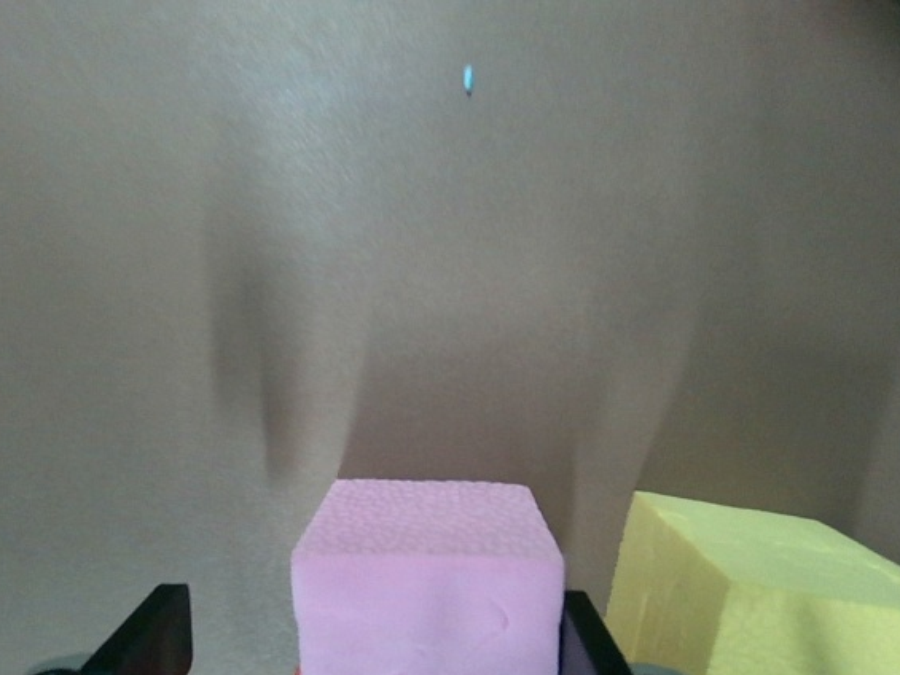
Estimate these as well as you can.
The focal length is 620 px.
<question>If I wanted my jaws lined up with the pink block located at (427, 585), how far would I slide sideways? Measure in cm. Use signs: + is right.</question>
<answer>1.4</answer>
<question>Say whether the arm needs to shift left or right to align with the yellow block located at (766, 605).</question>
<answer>right</answer>
